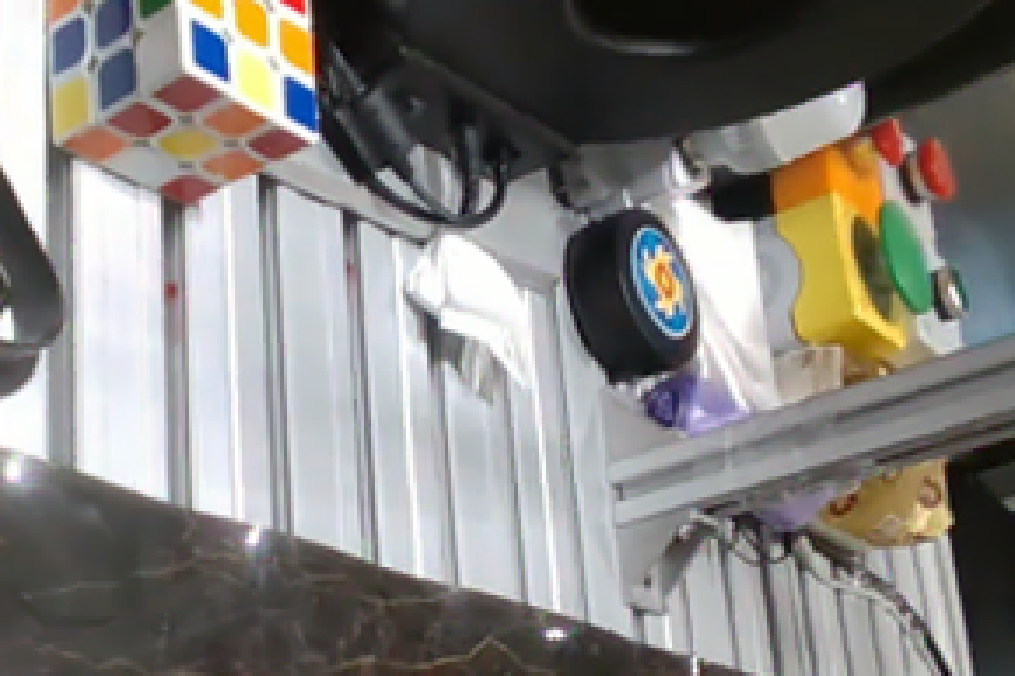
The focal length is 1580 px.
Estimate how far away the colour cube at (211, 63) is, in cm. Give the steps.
Actual size ≈ 7.7 cm
Endpoints: (50, 63), (316, 63)
Apparent size = 316 − 50 = 266 px
Distance = focal length × actual size ÷ apparent size = 1580 × 7.7 ÷ 266 = 45.7 cm
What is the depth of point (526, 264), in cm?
65.1
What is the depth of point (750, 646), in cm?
74.8
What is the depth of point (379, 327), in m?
0.56
